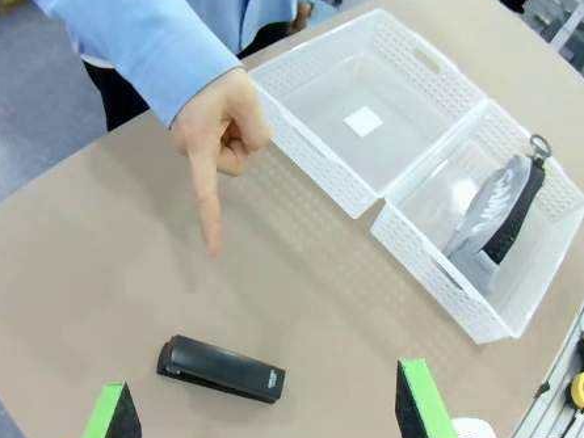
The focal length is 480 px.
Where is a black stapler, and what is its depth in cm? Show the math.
Pixel: (222, 369)
Opposite edges: (160, 352), (282, 385)
Size in the image = sqrt((282 - 160)**2 + (385 - 352)**2) = 126 px
Real size ~ 11.7 cm
Depth = focal length * real size / size in the image = 480 * 11.7 / 126 = 44.6 cm
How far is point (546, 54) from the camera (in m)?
0.818
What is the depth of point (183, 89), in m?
0.368
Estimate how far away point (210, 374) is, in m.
0.409
